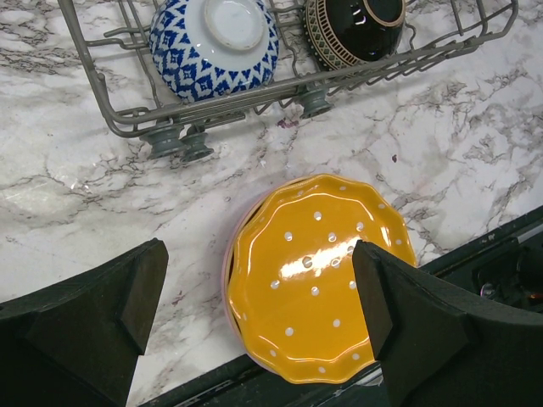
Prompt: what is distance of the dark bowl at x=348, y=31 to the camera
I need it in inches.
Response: 12.4

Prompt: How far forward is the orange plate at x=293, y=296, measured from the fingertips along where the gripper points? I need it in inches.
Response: 2.2

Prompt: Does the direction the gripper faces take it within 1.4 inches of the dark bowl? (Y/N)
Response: N.

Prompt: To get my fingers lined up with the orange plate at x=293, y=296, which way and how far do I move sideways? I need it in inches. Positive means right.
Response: 1.0

